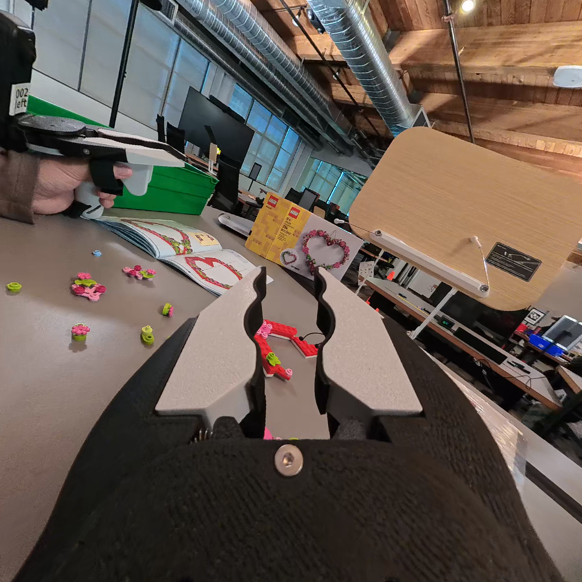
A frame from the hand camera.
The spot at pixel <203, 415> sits 0.06 metres from the camera.
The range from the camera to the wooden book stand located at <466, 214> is 0.43 metres.
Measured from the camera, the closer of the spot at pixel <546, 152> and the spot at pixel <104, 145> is the spot at pixel <104, 145>.
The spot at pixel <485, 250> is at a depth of 0.42 metres.
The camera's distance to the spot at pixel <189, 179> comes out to 0.54 metres.
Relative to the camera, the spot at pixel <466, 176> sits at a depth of 0.44 metres.
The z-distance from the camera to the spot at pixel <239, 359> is 0.08 metres.
